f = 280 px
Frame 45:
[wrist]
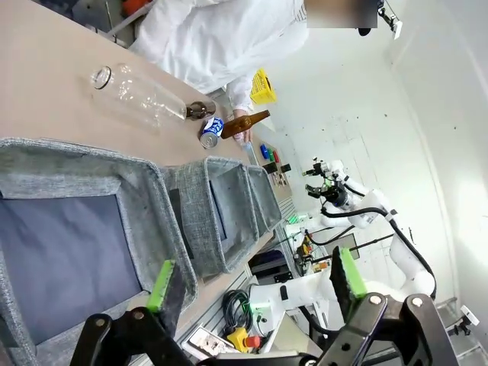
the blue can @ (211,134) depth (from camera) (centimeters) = 79.0
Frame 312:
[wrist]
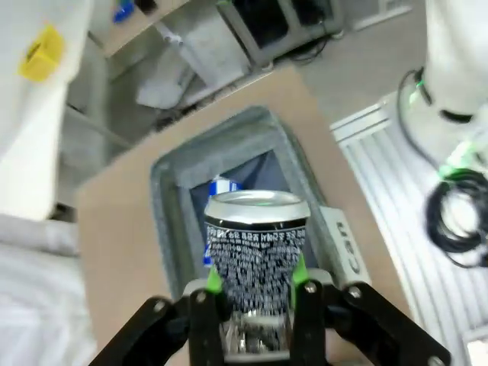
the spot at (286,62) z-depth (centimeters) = 151.8
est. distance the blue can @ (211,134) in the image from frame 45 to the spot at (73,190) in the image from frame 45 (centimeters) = 51.3
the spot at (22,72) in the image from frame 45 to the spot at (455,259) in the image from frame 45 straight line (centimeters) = 424.4
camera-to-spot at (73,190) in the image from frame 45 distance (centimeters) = 31.9
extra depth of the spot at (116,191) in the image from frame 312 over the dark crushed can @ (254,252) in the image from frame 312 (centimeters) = 43.3
